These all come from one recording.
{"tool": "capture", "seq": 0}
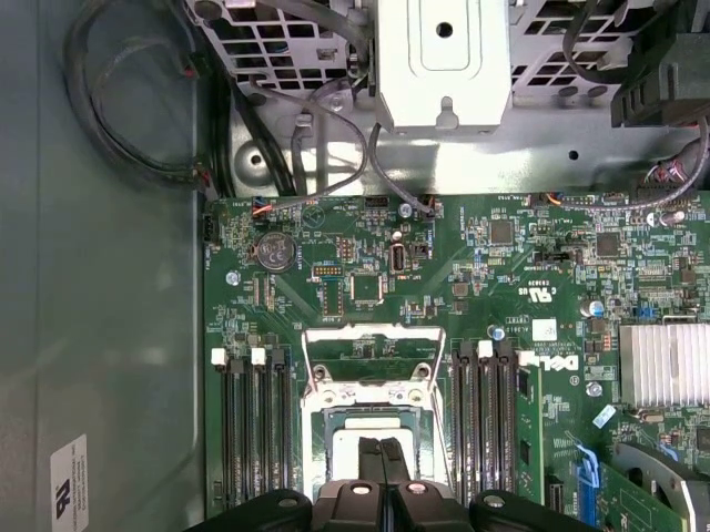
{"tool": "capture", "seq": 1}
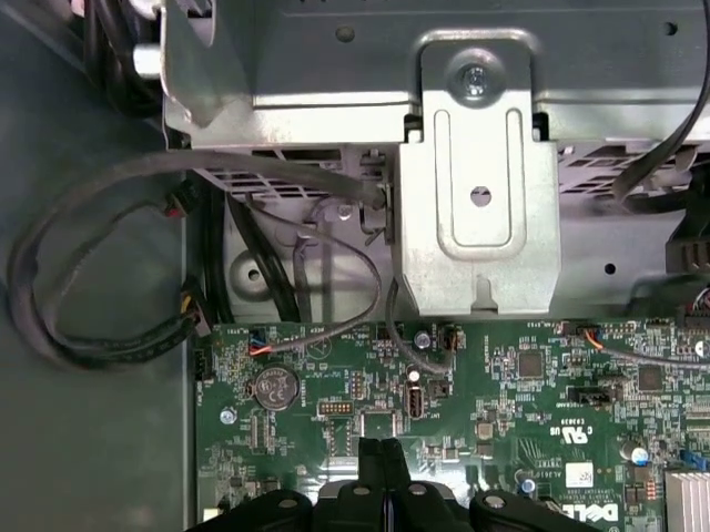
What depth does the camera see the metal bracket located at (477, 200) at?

13.4 cm from the camera.

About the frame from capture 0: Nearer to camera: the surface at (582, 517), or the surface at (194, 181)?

That would be the surface at (194, 181).

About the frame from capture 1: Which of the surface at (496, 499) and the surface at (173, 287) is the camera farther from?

It would be the surface at (173, 287).

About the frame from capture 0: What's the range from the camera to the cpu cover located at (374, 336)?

Its depth is about 23.7 cm.

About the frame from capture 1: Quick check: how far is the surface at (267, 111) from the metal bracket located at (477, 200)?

Roughly 7.0 cm in a straight line.

